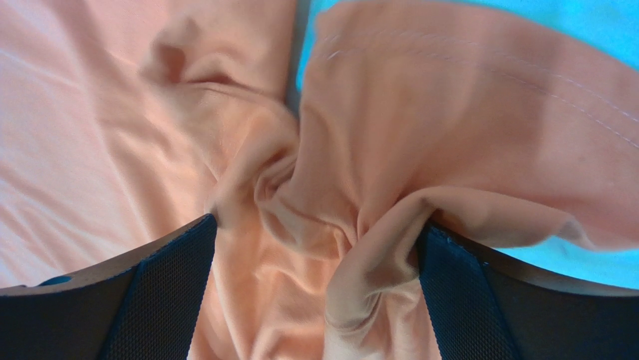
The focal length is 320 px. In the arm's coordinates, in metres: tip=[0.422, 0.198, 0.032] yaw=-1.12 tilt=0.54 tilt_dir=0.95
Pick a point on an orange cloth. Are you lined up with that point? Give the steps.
Orange cloth: pixel (467, 128)
Spot straight below the gripper: (314, 216)
Offset right in the image: about 0.060 m
Offset up in the image: about 0.043 m
Image right, in the arm's axes = (cos(yaw), sin(yaw)) = (cos(-1.12), sin(-1.12)) = (0.436, -0.900)
Image up, in the arm's axes = (-sin(yaw), cos(yaw)) = (0.900, 0.436)
Move = offset right * image right + offset up * image up = 0.060 * (0.436, -0.900) + 0.043 * (0.900, 0.436) = (0.065, -0.035) m
Target = tip + move = (0.422, 0.198) + (0.065, -0.035) = (0.487, 0.163) m
Distance to move = sqrt(0.065^2 + (-0.035)^2) = 0.074 m
Lined up (within 0.02 m)? 0.074 >= 0.02, so no
